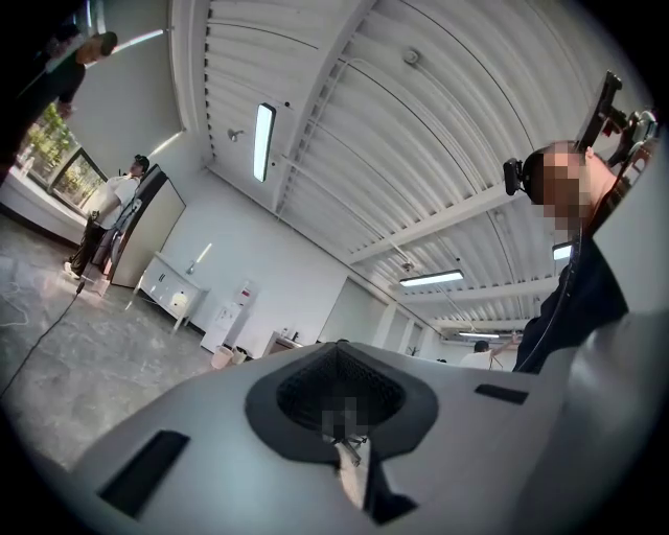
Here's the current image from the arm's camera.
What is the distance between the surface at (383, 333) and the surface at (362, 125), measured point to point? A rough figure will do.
approx 4.5 m

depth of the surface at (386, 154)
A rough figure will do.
I'd say 1.5 m.

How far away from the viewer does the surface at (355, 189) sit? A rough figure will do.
It's about 2.1 m away.

